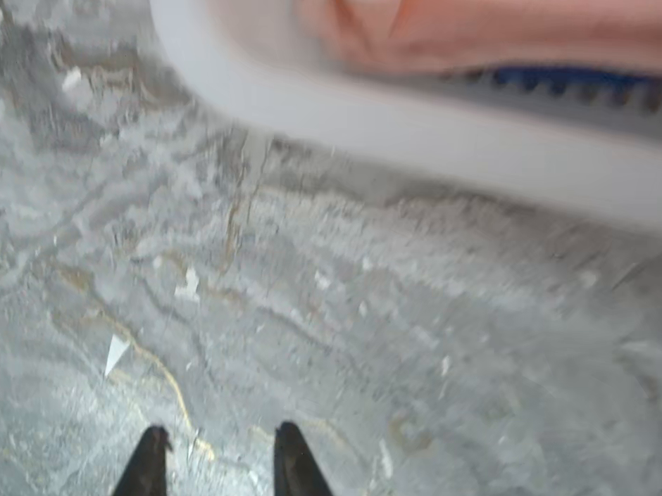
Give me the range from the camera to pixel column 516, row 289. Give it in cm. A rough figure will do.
~20 cm.

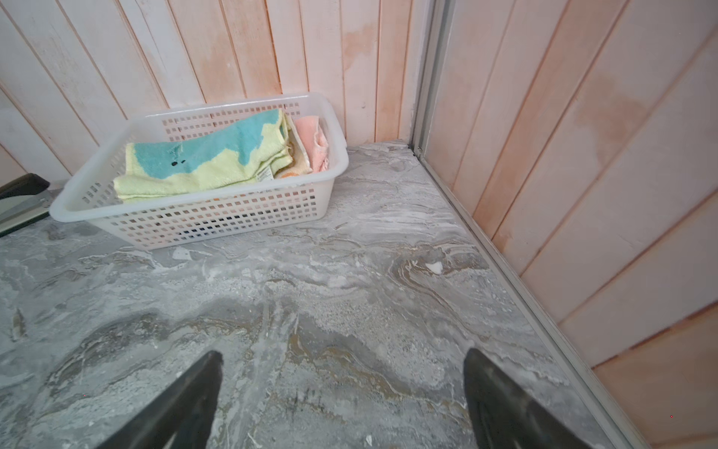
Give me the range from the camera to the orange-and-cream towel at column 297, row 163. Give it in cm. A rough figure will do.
~39 cm.

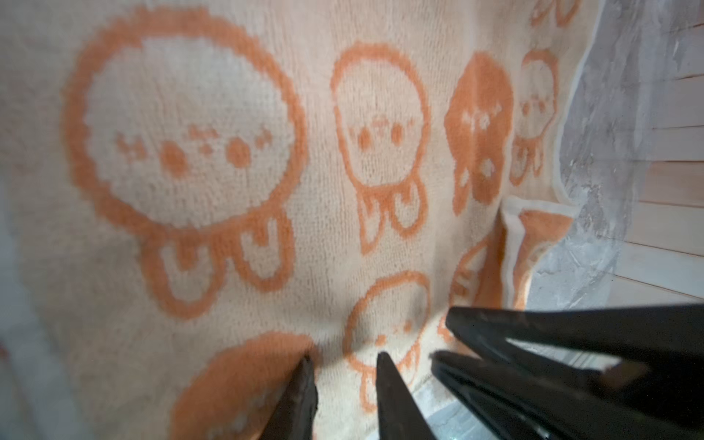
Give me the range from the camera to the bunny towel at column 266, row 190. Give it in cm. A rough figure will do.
~7 cm.

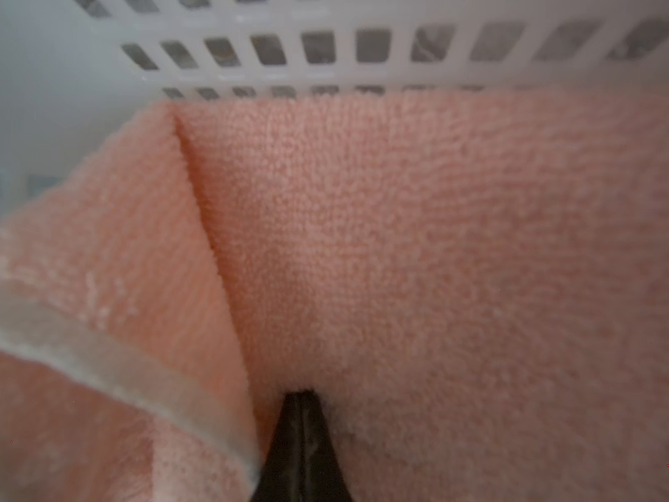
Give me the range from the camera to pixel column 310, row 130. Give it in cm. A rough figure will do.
~6 cm.

